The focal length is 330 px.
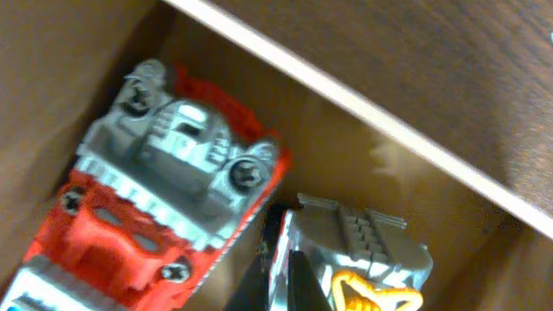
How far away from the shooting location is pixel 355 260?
111 millimetres

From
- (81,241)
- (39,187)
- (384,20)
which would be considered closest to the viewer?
(81,241)

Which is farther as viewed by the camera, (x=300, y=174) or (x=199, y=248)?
(x=300, y=174)

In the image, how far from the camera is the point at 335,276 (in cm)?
10.8

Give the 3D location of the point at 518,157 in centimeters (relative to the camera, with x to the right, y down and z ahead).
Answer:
(11.6, 0.1, 15.9)

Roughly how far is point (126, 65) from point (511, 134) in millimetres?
175

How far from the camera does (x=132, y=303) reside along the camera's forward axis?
0.322ft

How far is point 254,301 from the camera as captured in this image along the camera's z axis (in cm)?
6.7

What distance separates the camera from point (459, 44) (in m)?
0.149

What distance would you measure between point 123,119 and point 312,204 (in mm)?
89

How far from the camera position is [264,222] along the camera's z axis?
164 millimetres

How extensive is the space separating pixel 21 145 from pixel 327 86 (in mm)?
119

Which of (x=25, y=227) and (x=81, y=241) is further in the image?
(x=25, y=227)

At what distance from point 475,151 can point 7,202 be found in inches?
7.58

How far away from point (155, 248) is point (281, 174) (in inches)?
1.91

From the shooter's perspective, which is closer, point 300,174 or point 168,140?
point 168,140

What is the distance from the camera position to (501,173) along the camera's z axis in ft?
0.529

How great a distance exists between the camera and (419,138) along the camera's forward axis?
15.8 cm

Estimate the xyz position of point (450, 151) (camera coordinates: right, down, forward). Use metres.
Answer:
(0.084, -0.002, 0.160)

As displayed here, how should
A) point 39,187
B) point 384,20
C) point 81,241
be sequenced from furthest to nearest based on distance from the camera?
point 384,20
point 39,187
point 81,241

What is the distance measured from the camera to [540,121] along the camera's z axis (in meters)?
0.155

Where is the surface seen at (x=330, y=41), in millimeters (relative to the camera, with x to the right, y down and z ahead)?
(25, -52, 151)
